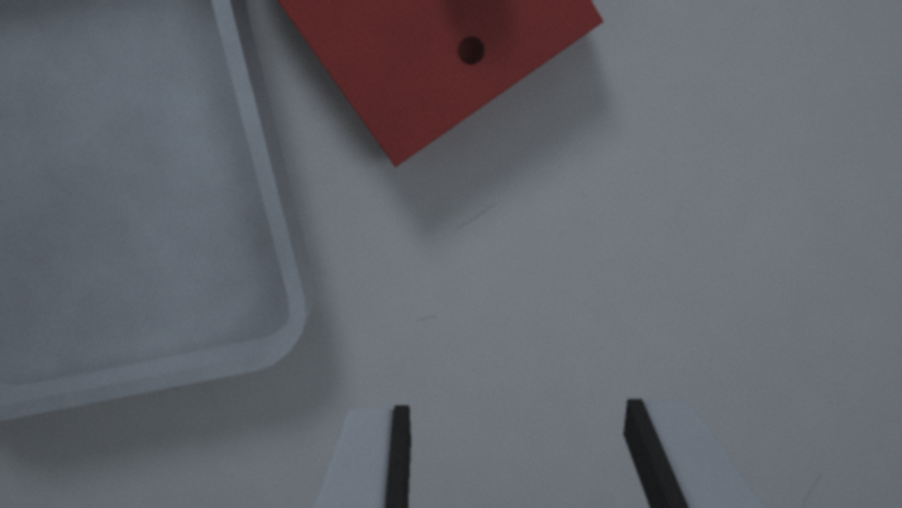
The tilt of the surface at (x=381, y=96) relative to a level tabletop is 0 deg.
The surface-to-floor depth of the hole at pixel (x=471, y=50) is 0.3 in.
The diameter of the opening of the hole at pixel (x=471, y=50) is 0.3 in.
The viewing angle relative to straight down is 14 deg.
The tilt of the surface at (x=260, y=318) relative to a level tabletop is 0 deg.
